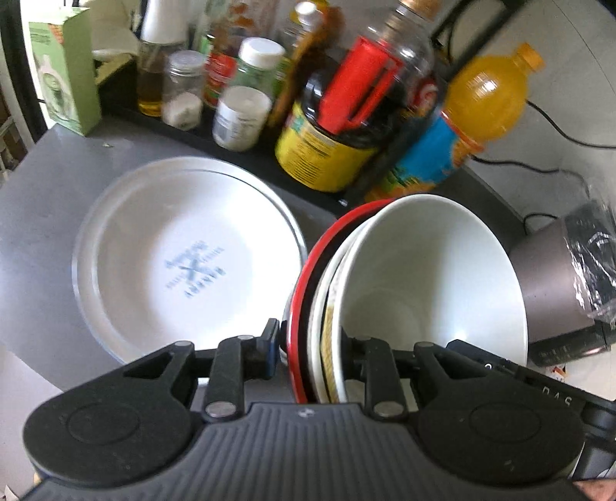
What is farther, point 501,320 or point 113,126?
point 113,126

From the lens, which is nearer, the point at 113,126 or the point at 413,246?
the point at 413,246

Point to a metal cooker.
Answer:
(558, 281)

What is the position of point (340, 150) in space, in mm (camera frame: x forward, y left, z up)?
(267, -35, 104)

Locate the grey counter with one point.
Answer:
[39, 200]

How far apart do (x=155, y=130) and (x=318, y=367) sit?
345mm

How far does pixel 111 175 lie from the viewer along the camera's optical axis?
0.266m

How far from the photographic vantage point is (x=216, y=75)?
0.902 feet

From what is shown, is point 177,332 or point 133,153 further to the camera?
point 133,153

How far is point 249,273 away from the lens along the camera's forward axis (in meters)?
0.269

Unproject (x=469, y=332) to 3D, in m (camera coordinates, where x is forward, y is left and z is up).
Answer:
(0.174, -0.116, -0.054)

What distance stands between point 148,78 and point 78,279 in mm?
238

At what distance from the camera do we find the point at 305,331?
0.356ft

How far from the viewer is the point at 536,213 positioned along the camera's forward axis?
481mm

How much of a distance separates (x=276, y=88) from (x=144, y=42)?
0.548 feet

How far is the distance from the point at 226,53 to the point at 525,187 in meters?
0.572

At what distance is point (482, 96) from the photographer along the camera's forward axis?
0.651 ft

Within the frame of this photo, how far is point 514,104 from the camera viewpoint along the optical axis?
0.193 meters

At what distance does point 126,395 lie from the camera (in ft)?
0.186
